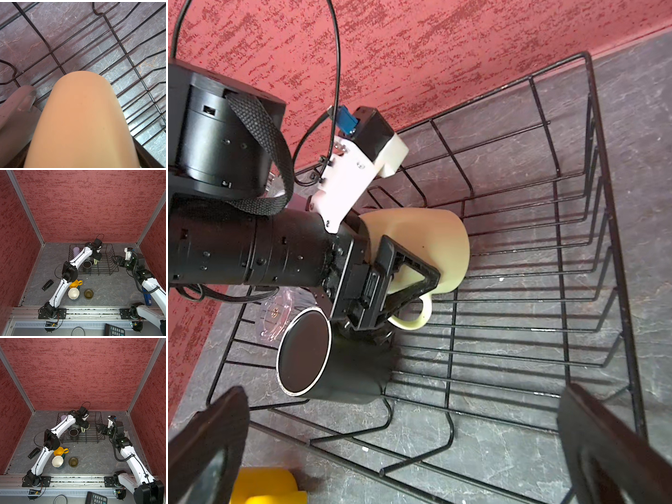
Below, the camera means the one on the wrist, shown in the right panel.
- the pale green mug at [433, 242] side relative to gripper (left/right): right
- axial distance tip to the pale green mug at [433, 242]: 18.9 cm
